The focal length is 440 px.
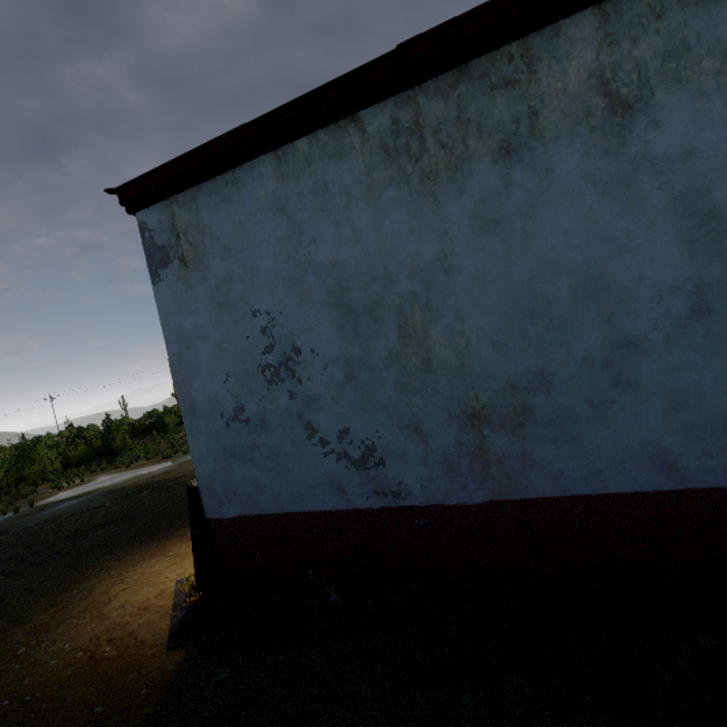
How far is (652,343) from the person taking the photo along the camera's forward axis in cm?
279

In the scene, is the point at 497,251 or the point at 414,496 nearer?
the point at 497,251

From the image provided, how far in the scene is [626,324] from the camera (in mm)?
2840

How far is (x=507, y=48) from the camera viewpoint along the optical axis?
3.00m

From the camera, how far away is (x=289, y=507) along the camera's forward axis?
4.09 metres

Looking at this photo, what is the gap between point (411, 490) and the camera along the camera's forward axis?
11.7 ft

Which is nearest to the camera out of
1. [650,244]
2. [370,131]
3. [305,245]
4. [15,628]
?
[650,244]

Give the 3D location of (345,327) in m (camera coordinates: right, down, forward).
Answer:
(-0.15, -0.30, 3.69)

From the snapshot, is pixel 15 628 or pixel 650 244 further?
pixel 15 628

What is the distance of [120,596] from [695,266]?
6506 mm

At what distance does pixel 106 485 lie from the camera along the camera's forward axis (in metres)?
17.2

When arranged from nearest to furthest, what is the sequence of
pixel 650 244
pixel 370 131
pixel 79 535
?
pixel 650 244 → pixel 370 131 → pixel 79 535

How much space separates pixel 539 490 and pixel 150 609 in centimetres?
425

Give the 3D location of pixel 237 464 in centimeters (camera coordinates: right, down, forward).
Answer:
(-123, 100, 430)

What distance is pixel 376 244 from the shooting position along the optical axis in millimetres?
3507

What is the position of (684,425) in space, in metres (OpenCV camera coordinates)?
(2.10, 0.41, 2.75)

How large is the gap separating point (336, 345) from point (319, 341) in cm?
17

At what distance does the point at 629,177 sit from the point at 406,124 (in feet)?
5.27

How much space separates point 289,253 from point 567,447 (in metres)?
2.73

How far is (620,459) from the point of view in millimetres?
2922

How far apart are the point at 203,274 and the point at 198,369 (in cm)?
93

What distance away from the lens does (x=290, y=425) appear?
13.1ft

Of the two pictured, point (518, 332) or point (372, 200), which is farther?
point (372, 200)
